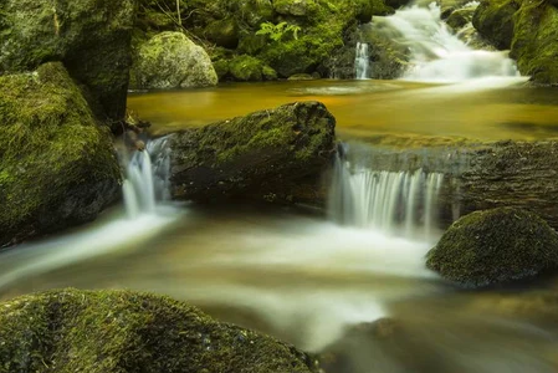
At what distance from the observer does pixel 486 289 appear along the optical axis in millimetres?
3676

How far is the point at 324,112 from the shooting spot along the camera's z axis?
201 inches

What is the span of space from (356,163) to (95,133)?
8.16ft

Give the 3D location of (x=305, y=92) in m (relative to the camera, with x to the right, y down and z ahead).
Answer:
(0.47, -1.70, 9.26)

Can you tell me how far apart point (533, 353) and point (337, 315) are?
1.20 m

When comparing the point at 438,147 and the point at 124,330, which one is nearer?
the point at 124,330

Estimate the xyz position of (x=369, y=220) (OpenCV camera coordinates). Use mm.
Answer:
(881, 330, 4983)

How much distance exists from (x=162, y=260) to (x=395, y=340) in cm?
211

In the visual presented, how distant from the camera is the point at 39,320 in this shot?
2.19m

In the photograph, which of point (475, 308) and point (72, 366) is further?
point (475, 308)

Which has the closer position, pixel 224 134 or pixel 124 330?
pixel 124 330

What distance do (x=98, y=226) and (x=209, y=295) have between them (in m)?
1.67

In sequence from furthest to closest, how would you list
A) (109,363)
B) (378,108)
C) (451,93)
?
(451,93) > (378,108) > (109,363)

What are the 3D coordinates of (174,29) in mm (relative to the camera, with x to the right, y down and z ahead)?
(-2338, -3523, 11402)

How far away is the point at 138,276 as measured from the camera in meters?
4.08

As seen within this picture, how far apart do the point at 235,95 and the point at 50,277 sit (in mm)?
5509

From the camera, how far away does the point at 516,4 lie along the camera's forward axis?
1125cm

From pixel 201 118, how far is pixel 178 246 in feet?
7.66

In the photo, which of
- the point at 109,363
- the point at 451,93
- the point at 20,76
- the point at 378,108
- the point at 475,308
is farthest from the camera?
the point at 451,93

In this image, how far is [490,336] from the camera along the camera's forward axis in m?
3.24

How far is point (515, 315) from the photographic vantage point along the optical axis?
11.1 ft

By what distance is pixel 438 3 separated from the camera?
14.8m

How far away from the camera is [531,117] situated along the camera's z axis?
20.6 feet
